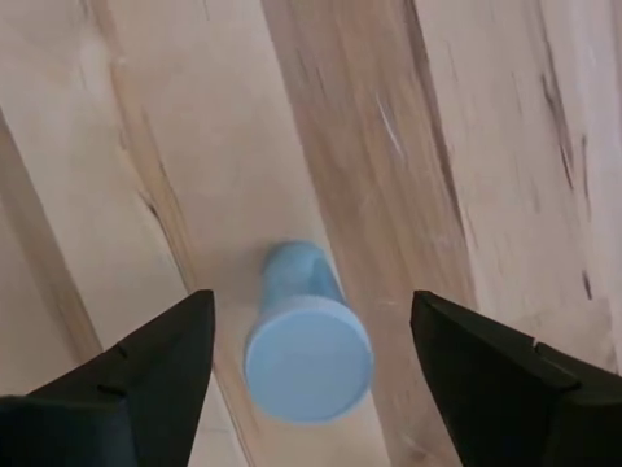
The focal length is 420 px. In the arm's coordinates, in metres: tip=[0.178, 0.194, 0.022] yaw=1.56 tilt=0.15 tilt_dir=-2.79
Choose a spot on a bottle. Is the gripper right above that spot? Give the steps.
Bottle: pixel (307, 357)
Spot straight below the gripper: (320, 305)
Gap right in the image ~ -0.003 m
Gap up in the image ~ -0.001 m
Image right, in the arm's axes = (cos(yaw), sin(yaw)) = (cos(1.56), sin(1.56)) = (0.011, 1.000)
Image up, in the arm's axes = (-sin(yaw), cos(yaw)) = (-1.000, 0.011)
Move = gap right * image right + gap up * image up = -0.003 * (0.011, 1.000) + (-0.001) * (-1.000, 0.011) = (0.001, -0.003) m
New position = tip + move = (0.178, 0.194) + (0.001, -0.003) = (0.179, 0.191) m
Distance to move = sqrt(0.001**2 + (-0.003)**2) = 0.003 m
Lined up (within 0.02 m)? 0.003 < 0.02, so yes
